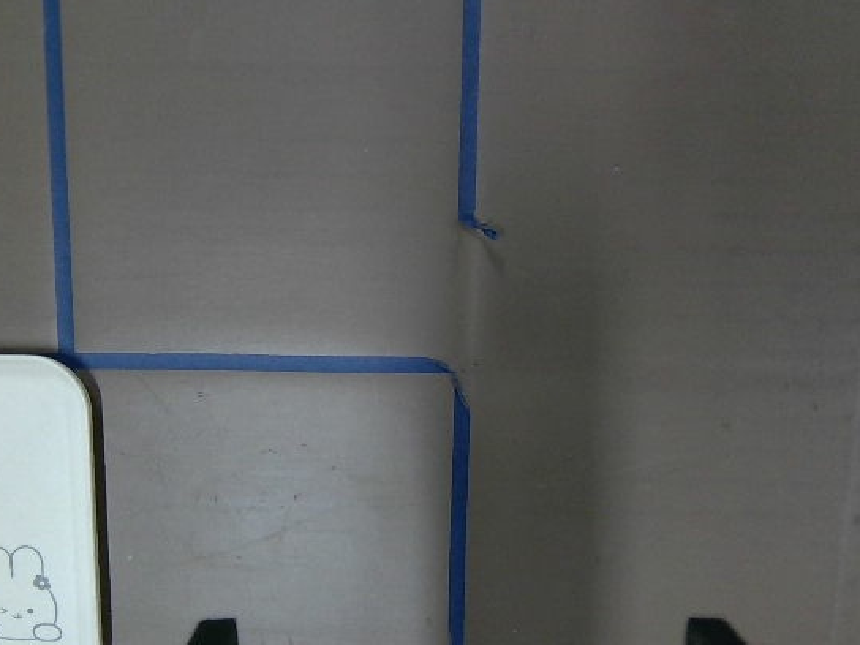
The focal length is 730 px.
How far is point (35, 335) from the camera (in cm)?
44.5
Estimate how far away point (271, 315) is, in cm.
44.1
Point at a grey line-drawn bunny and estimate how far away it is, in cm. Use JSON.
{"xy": [16, 604], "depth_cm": 46.7}
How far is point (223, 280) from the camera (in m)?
0.439
